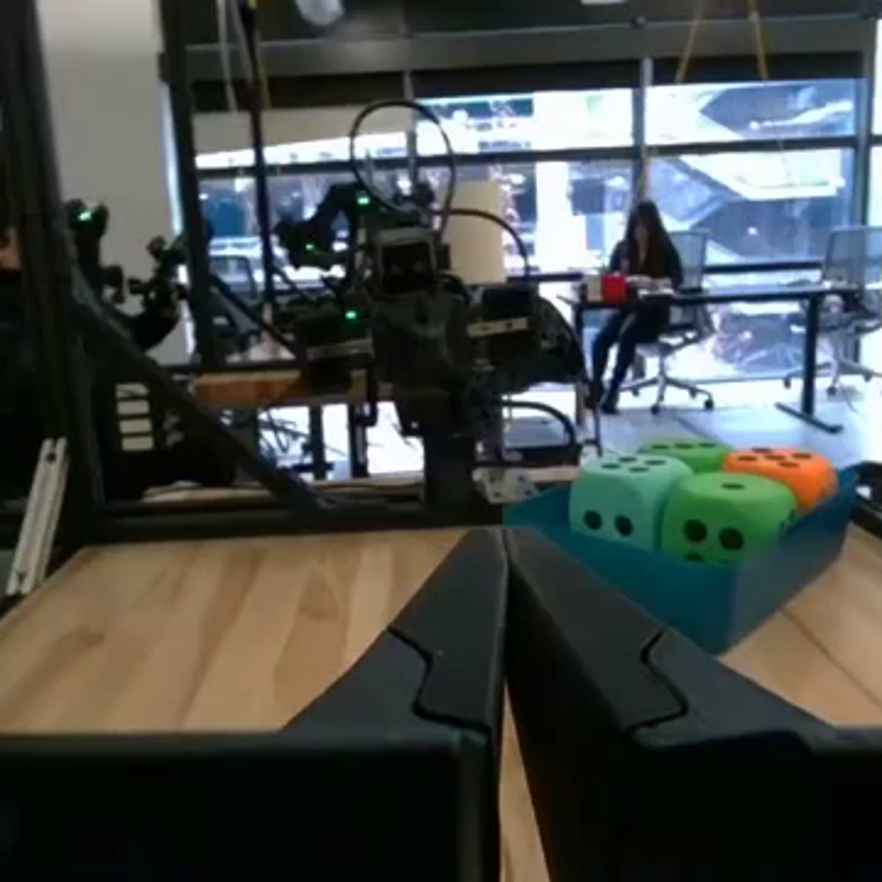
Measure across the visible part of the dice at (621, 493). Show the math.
Real size: about 7.0 cm
Endpoints: (576, 482), (663, 505)
Apparent size = sqrt((663 - 576)^2 + (505 - 482)^2) = 90 px
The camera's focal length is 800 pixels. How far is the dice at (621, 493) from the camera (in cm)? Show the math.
Depth = focal length * real size / apparent size = 800 * 7.0 / 90 = 62.2 cm
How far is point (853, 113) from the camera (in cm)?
455.7
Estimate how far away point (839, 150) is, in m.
4.597
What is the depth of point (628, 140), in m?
4.624
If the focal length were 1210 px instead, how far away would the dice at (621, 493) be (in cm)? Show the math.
Depth = focal length * real size / apparent size = 1210 * 7.0 / 90 = 94.1 cm
